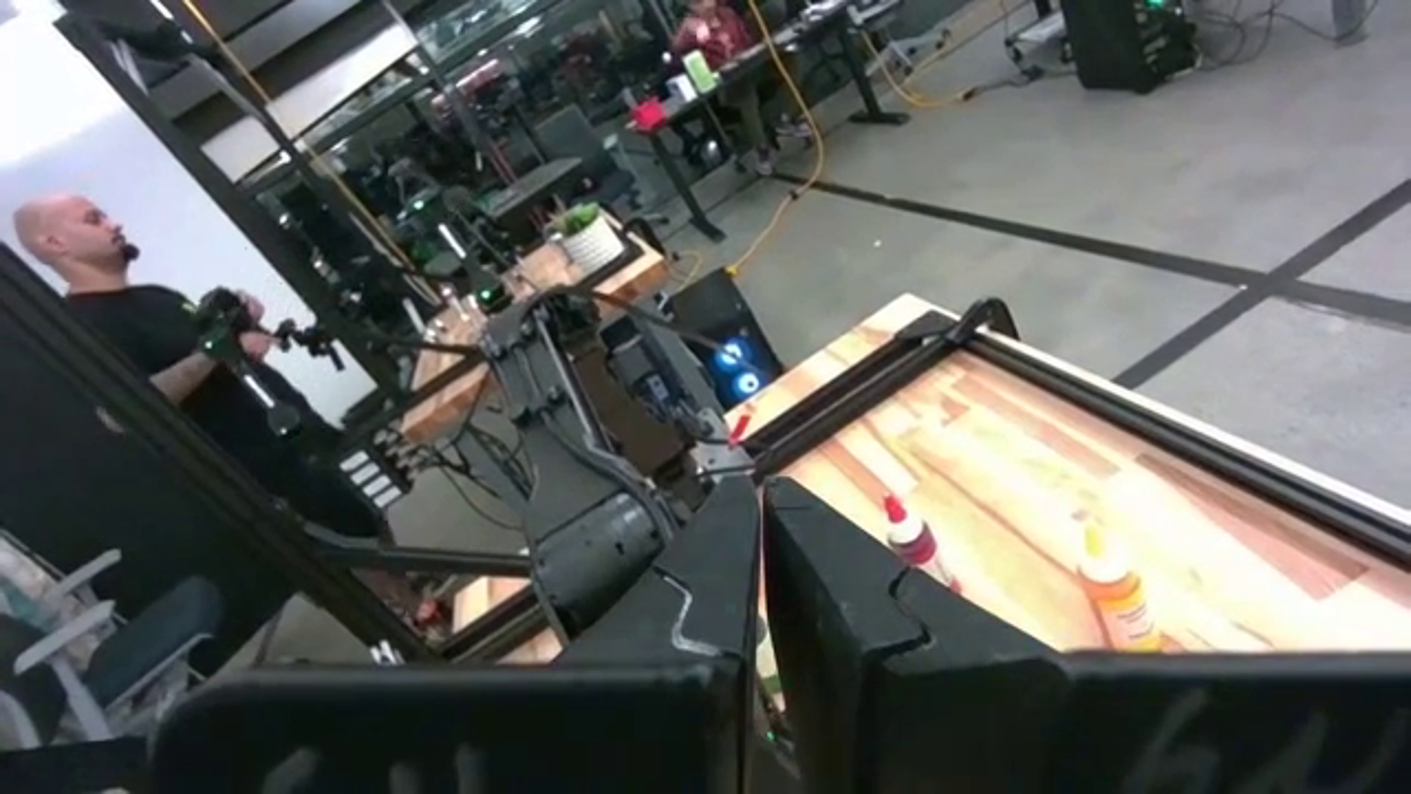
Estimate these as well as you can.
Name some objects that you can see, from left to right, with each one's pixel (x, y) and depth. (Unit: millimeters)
1. gray office chair: [40, 684]; 2105 mm
2. potted green plant: [585, 232]; 1930 mm
3. orange glue bottle: [1118, 596]; 443 mm

